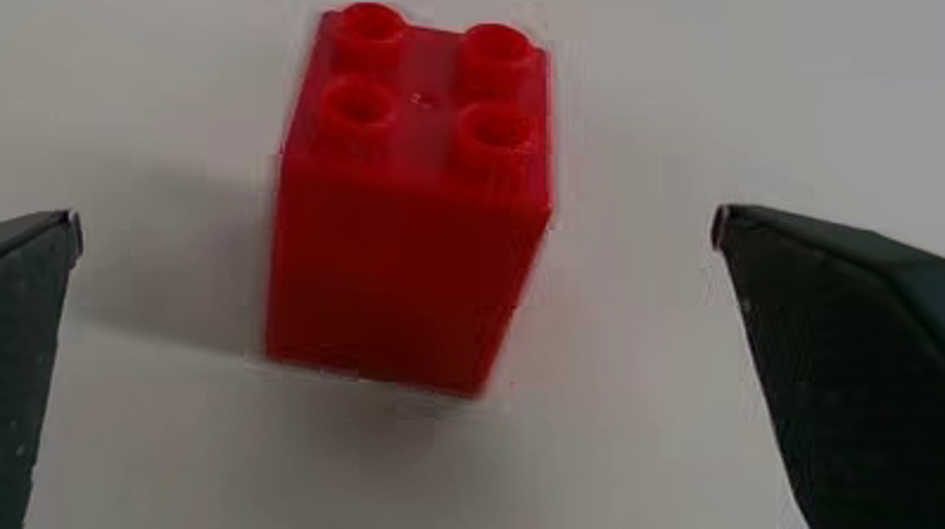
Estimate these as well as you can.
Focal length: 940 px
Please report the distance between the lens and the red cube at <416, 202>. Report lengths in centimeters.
That's 10.7 centimeters.
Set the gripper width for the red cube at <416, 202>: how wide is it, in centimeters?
My estimate is 3.1 centimeters.
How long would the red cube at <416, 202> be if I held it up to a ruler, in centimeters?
Approximately 4.9 centimeters.
